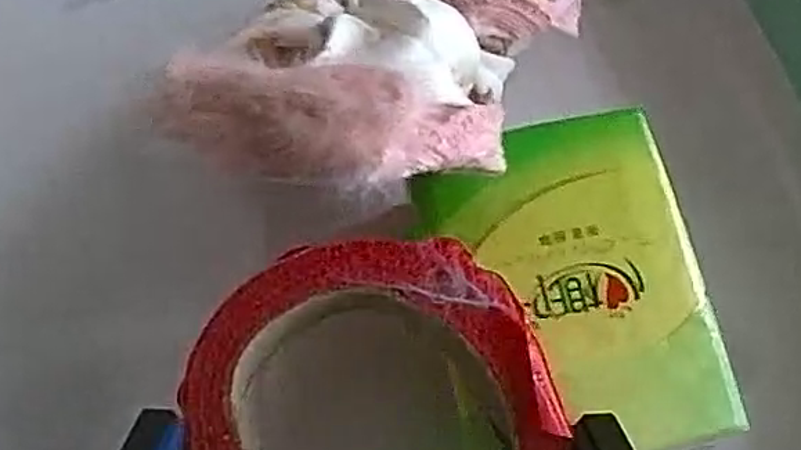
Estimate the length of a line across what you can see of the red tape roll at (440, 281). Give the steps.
True span ~ 5.4 cm
Edges: (186, 426), (570, 426)
Apparent span = 570 - 186 = 384 px
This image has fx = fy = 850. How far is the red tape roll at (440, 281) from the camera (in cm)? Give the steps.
Depth = focal length * true span / apparent span = 850 * 5.4 / 384 = 12.0 cm
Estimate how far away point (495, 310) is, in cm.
11.9
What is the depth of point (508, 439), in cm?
11.7
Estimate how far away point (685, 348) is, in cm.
13.4
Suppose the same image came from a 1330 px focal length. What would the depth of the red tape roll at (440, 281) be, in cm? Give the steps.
Depth = focal length * true span / apparent span = 1330 * 5.4 / 384 = 18.7 cm
